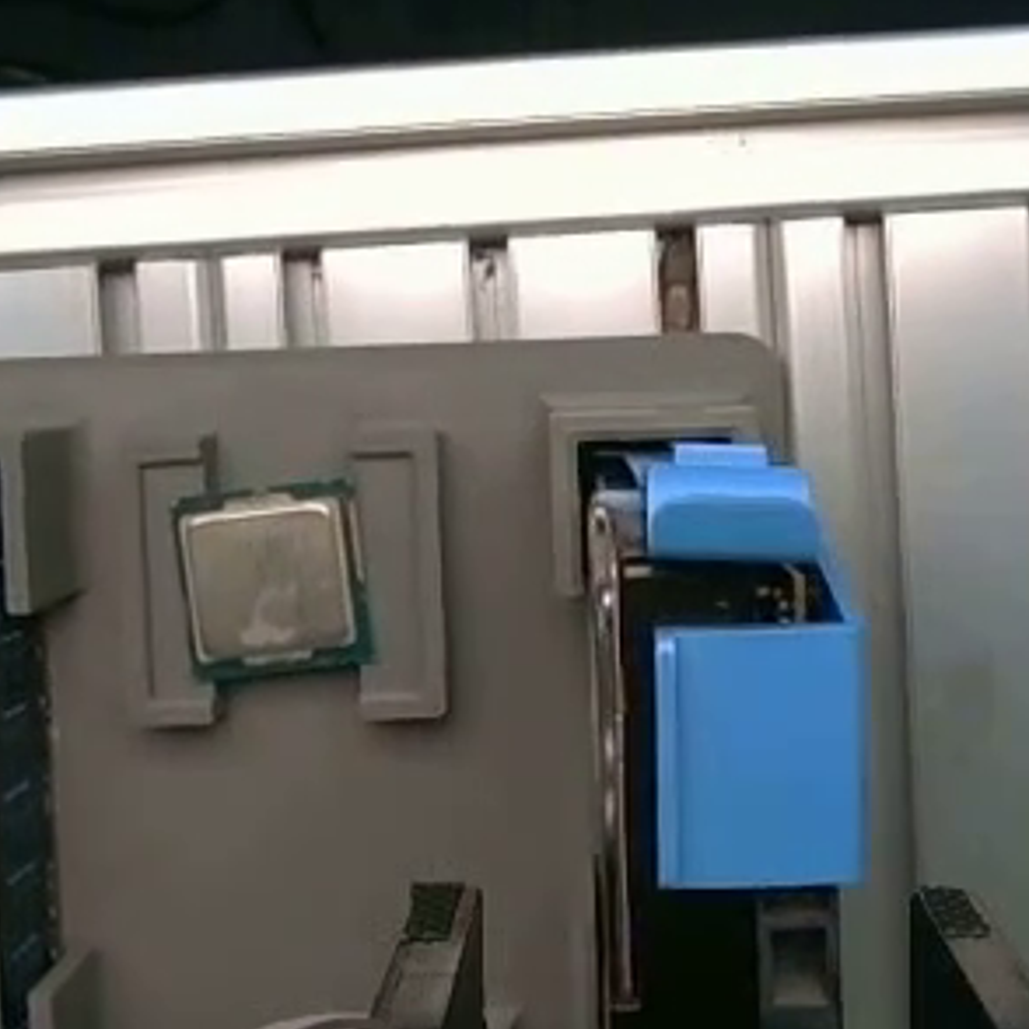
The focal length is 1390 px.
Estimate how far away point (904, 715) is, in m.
0.30
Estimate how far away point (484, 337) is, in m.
0.30
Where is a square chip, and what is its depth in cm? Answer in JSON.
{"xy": [274, 579], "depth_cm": 27.6}
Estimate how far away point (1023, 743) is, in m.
0.30
